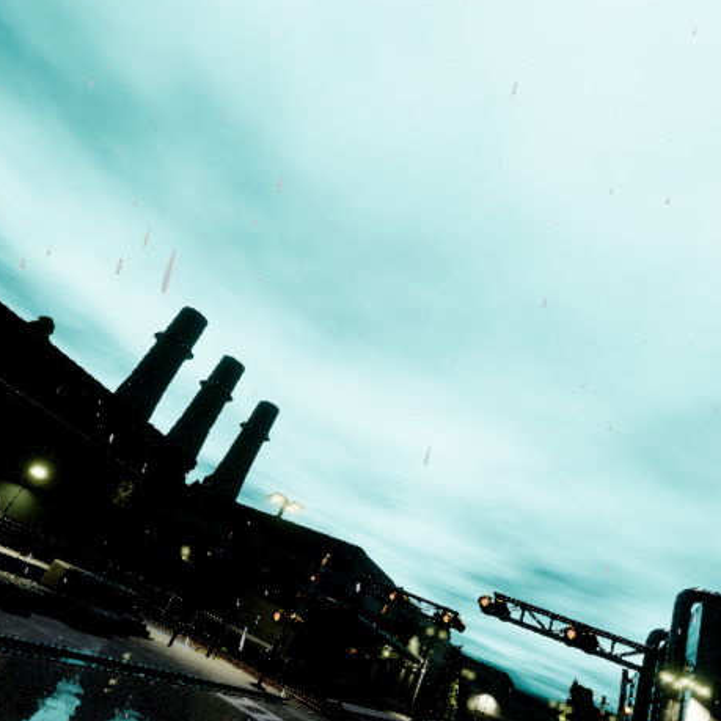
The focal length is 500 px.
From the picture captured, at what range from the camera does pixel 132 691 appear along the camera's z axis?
1438cm

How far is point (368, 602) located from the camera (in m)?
43.4

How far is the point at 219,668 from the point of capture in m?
24.9

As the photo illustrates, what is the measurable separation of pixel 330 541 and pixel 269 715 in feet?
66.6

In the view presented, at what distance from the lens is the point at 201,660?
2472 cm

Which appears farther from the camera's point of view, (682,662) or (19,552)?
(682,662)

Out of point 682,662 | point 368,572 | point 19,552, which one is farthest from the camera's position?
point 368,572

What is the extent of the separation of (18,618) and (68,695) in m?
5.57

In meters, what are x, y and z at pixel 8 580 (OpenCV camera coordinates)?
(-11.95, 7.65, 16.24)

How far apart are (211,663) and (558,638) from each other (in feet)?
58.9

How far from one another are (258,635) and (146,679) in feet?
60.1

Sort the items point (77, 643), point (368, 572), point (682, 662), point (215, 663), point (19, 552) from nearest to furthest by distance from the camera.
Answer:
point (77, 643), point (19, 552), point (215, 663), point (682, 662), point (368, 572)

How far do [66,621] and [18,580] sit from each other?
2.61 metres

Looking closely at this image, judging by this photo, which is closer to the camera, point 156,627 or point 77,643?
point 77,643

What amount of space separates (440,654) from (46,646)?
67.9 metres

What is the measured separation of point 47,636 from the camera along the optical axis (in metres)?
14.9

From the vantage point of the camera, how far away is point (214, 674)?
22319mm

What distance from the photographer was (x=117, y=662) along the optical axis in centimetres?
1601

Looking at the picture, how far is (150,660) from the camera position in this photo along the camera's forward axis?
18626 mm

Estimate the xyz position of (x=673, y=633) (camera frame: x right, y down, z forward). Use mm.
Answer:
(20005, 17871, 30574)

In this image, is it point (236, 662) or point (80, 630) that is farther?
point (236, 662)

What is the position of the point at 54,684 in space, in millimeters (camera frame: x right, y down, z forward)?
(-7781, 8335, 11870)

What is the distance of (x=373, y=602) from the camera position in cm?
4437
